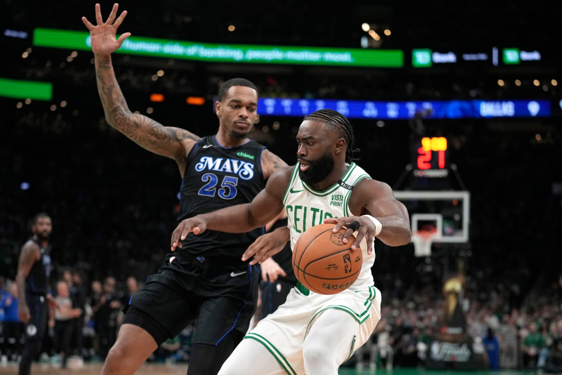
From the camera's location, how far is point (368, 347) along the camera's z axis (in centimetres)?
1602

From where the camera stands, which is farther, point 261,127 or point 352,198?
point 261,127

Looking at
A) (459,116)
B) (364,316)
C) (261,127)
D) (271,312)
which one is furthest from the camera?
(261,127)

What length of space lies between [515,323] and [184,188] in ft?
46.6

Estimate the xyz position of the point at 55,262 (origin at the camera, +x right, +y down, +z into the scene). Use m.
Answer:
(-7.09, 2.36, 19.70)

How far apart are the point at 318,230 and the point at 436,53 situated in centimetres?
2255

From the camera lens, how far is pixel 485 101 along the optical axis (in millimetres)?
23172

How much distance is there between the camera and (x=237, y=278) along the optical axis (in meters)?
4.43

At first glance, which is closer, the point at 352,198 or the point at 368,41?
the point at 352,198

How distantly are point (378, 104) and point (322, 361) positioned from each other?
2126cm

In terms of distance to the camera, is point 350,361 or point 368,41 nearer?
point 350,361

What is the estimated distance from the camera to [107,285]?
563 inches

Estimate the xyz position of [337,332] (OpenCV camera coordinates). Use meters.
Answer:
(0.32, 0.82, 3.56)

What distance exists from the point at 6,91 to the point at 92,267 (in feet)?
23.2

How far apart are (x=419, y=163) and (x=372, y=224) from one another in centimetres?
1168

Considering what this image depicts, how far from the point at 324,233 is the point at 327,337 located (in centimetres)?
60

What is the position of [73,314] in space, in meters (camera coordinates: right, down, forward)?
(-4.18, 2.56, 12.63)

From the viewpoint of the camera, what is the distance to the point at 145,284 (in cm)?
441

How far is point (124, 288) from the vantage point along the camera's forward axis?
56.4 ft

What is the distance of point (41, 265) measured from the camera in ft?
25.6

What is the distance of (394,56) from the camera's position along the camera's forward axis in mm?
24547

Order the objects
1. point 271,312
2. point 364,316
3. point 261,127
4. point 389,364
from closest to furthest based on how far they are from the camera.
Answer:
point 364,316 < point 271,312 < point 389,364 < point 261,127

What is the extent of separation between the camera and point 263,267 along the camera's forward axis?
4.75 meters
